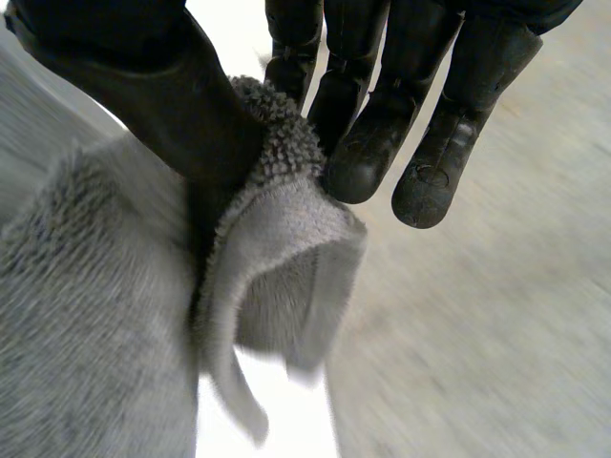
Compute the depth of the spot at column 577, row 330 in camera coordinates. (Unit: cm) Answer: 49.0 centimetres
Kindly provide the distance between the spot at column 536, row 275 and the spot at column 573, row 45. (Unit: cm) Answer: 38.5 centimetres
From the camera, how far is the spot at column 559, row 234? (Unit: cm) Answer: 53.0 centimetres
Depth ordering question: the spot at column 479, row 415 in front of the spot at column 573, row 45 relative to the camera? Reply YES or NO. Answer: YES
What depth would a depth sensor at the camera report for the spot at column 590, row 126? (Unit: cm) Answer: 55.7 centimetres
Is the spot at column 536, row 275 in excess of 100 centimetres from the lens? Reply YES or NO. Answer: NO
I want to know how far the spot at column 493, row 357 is from the camera. (Unit: cm) Answer: 51.6 centimetres
